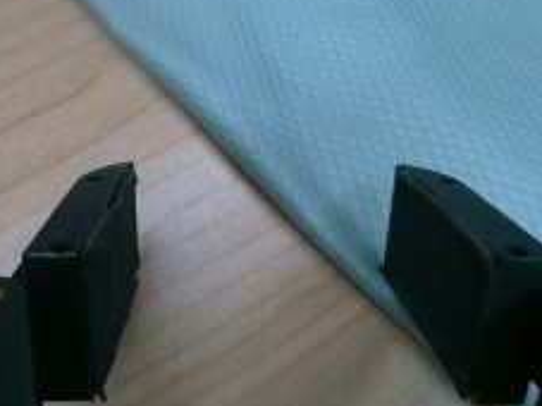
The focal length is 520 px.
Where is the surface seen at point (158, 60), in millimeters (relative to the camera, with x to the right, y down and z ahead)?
(-29, -37, 130)

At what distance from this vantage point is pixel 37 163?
0.374ft

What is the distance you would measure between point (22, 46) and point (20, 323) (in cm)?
9.6

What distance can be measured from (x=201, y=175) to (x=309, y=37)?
2.03 inches

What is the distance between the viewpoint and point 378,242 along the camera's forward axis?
0.115m

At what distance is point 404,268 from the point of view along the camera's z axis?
0.091 m

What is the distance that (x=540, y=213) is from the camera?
0.123 meters

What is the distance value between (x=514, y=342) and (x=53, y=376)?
6.2 cm

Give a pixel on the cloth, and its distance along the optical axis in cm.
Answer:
(426, 32), 14.4 cm

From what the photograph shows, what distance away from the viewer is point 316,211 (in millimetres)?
117

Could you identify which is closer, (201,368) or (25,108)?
(201,368)

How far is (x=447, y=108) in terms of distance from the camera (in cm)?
13.3

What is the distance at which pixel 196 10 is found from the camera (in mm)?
139

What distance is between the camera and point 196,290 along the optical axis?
0.348ft

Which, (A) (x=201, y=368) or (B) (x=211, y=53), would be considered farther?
(B) (x=211, y=53)

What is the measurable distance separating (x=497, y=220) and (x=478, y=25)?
91mm

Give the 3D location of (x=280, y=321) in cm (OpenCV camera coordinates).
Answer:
(0.2, 2.3, 10.5)

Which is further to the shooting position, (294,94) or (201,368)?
(294,94)
